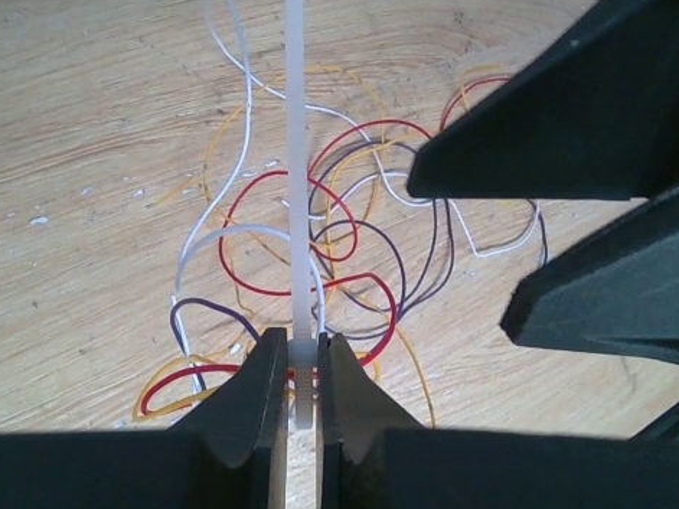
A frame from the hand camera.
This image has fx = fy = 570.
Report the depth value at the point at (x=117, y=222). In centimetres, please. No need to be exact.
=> 30
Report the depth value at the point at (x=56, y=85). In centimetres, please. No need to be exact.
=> 29
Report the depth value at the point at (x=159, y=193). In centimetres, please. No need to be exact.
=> 31
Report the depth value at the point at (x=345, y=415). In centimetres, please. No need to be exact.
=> 9
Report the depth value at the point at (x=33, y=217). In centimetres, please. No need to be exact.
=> 28
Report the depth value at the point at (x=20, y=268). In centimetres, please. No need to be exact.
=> 27
